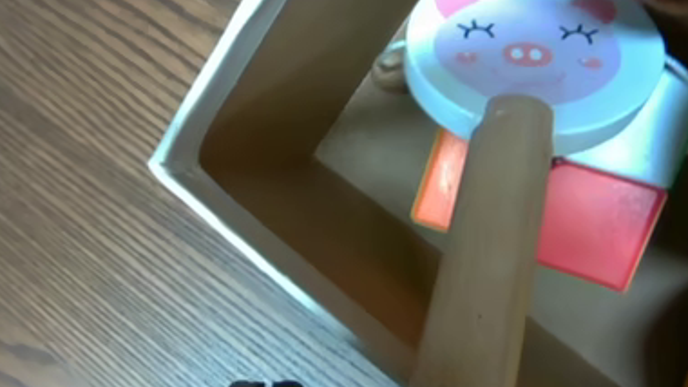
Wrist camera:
[request] I need the depth offset of point (x=667, y=340) relative to point (x=576, y=187), please. In cm, please. Digits only.
[reply] 5.2
[request] I need the depth offset of point (x=632, y=283) relative to point (x=466, y=84), please. In cm, please. Digits only.
[reply] 6.8
[request] I need the depth offset of point (x=35, y=310) relative to point (x=620, y=362), please. In cm, please. Digits only.
[reply] 5.4
[request] Work out how far point (x=136, y=134) is from the camera's viewpoint. In cm, please. Digits only.
[reply] 22.3
[request] What is the direct line distance between point (x=35, y=310) and point (x=136, y=134)? In cm, please. Digits only.
[reply] 9.4
